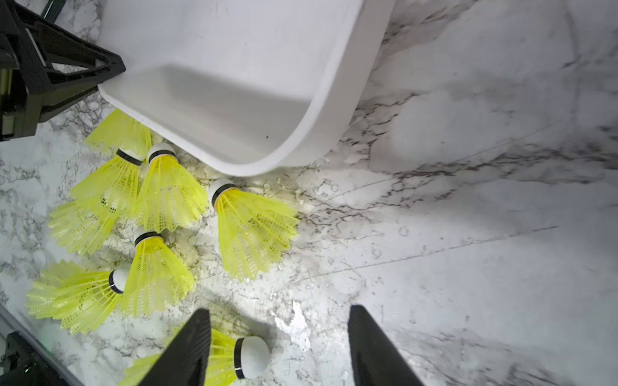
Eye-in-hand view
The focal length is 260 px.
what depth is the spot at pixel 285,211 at 0.207 m.
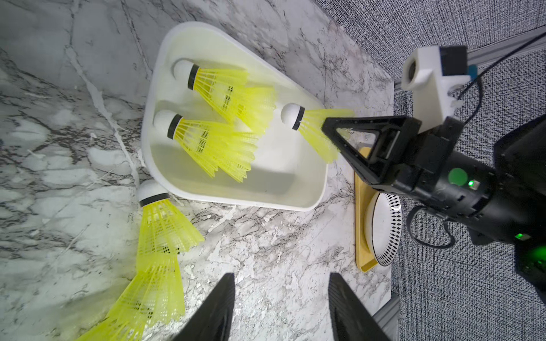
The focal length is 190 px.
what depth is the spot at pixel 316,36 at 0.392 m.
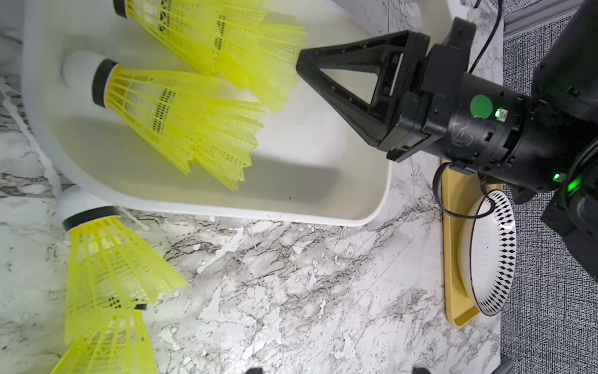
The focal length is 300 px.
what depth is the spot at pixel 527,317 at 0.602 m.
